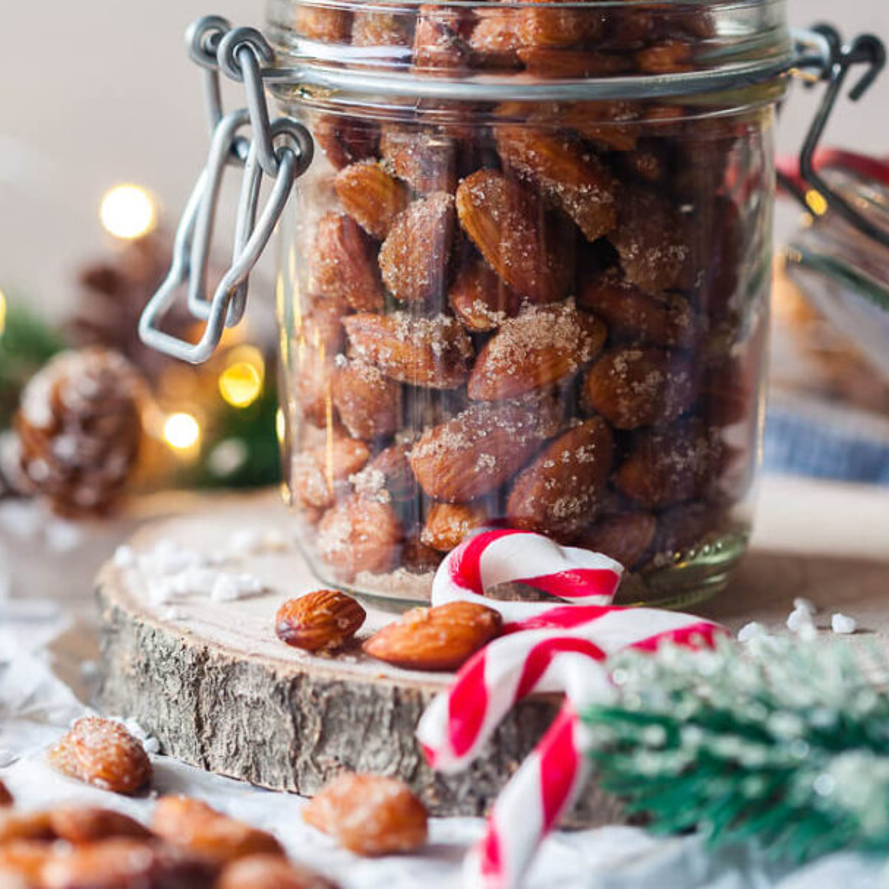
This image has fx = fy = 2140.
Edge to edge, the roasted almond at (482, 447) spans 0.013 metres.
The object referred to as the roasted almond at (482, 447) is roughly 0.025 metres long.
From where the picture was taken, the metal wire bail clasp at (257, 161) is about 0.344 metres away.
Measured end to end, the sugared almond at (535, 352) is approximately 0.023 metres.
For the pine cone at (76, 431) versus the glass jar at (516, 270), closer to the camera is the glass jar.
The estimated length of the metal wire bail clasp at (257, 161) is 0.055 metres.
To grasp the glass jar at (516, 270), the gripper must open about 0.097 metres.
